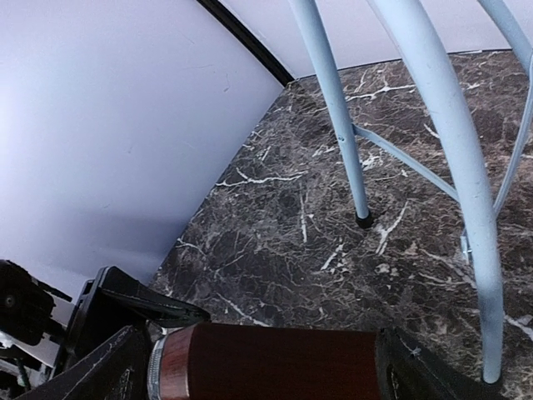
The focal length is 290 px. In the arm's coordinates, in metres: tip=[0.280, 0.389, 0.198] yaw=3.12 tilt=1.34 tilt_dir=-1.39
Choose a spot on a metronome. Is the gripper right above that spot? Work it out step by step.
Metronome: pixel (267, 366)
Where the gripper would land: (403, 382)
Gap right in the picture ~ -0.019 m
Gap up in the picture ~ 0.001 m
Picture right, in the arm's axes = (cos(yaw), sin(yaw)) = (cos(3.12), sin(3.12)) = (-1.000, 0.022)
Picture up, in the arm's axes = (-sin(yaw), cos(yaw)) = (-0.022, -1.000)
Move = gap right * picture right + gap up * picture up = -0.019 * (-1.000, 0.022) + 0.001 * (-0.022, -1.000) = (0.019, -0.001) m
Target = tip + move = (0.280, 0.389) + (0.019, -0.001) = (0.299, 0.388) m
Length of the move = sqrt(0.019**2 + (-0.001)**2) = 0.019 m
Lined up (within 0.02 m)? 0.019 < 0.02, so yes
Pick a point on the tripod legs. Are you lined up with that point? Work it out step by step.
Tripod legs: pixel (333, 107)
Where the gripper would land: (403, 382)
Gap right in the picture ~ 0.053 m, ignoring height (the point only appears left of the landing spot because of the viewpoint)
Gap up in the picture ~ 0.135 m
Picture right, in the arm's axes = (cos(yaw), sin(yaw)) = (cos(3.12), sin(3.12)) = (-1.000, 0.022)
Picture up, in the arm's axes = (-sin(yaw), cos(yaw)) = (-0.022, -1.000)
Move = gap right * picture right + gap up * picture up = 0.053 * (-1.000, 0.022) + 0.135 * (-0.022, -1.000) = (-0.056, -0.134) m
Target = tip + move = (0.280, 0.389) + (-0.056, -0.134) = (0.224, 0.255) m
Length of the move = sqrt((-0.056)**2 + (-0.134)**2) = 0.145 m
Lined up (within 0.02 m)? 0.145 >= 0.02, so no
